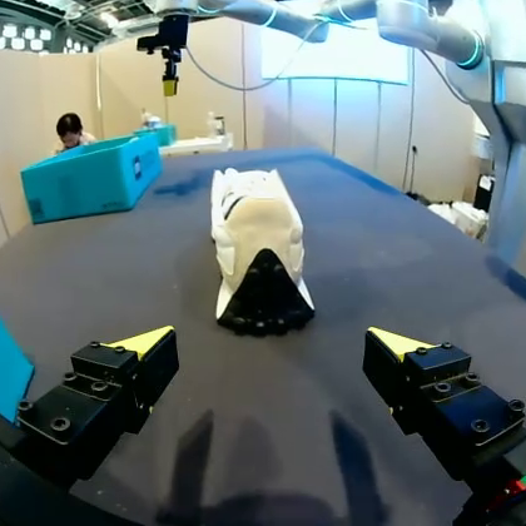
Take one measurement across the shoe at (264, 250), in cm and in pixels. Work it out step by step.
Real size ≈ 7.1 cm
Edge pixels: (216, 253), (301, 249)
Size in pixels = √((301 − 216)² + (253 − 249)²) = 85 px
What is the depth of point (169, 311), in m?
0.253
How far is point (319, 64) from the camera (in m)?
1.550
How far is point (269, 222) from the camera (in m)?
0.197
